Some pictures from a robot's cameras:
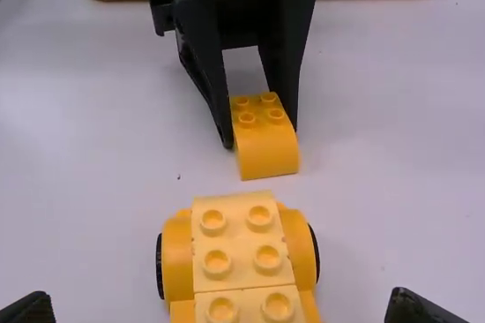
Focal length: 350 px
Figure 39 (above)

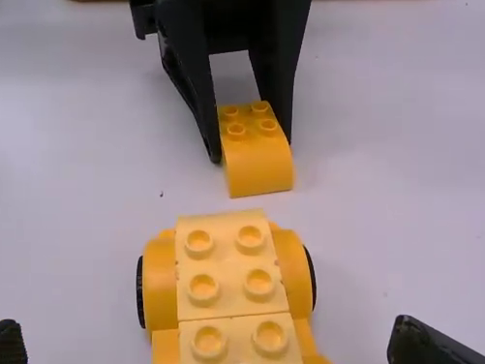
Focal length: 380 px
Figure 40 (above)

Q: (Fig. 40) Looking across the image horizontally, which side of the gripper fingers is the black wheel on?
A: left
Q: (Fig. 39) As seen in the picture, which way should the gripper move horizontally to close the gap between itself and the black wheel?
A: left
